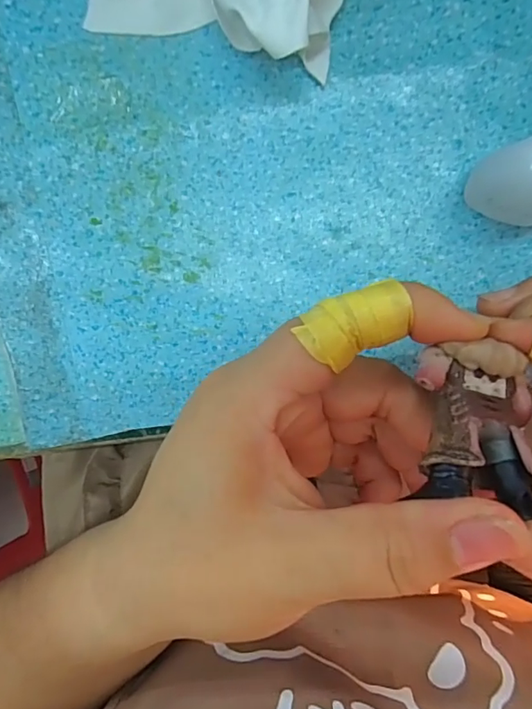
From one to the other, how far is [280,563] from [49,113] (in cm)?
20.5

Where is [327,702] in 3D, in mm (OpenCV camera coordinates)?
(21, 121, 169)

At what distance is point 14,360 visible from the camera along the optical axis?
219 mm

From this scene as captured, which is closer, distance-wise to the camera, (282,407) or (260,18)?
(282,407)

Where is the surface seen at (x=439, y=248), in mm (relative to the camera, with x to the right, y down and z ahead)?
(73, -45, 207)

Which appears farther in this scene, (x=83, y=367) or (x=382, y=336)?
(x=83, y=367)

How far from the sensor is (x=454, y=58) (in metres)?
0.20

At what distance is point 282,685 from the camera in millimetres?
175

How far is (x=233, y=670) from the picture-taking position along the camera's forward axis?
0.18 metres

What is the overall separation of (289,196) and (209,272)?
0.05 meters

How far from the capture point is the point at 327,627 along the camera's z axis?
216 mm

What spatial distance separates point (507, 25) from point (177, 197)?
14.8 cm

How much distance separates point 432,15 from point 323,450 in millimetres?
177

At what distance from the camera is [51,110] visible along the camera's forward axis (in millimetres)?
208

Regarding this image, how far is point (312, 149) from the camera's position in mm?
205

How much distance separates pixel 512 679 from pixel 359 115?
234mm

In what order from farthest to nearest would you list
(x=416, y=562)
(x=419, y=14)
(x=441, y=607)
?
(x=441, y=607), (x=419, y=14), (x=416, y=562)

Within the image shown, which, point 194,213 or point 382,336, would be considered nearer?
point 382,336

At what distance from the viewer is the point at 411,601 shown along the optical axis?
225 millimetres

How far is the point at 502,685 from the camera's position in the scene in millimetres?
193

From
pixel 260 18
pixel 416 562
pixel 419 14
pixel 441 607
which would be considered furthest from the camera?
pixel 441 607

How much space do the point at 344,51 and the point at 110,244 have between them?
0.13 meters

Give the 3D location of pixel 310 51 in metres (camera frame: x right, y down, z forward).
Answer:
(0.018, -0.122, 0.196)
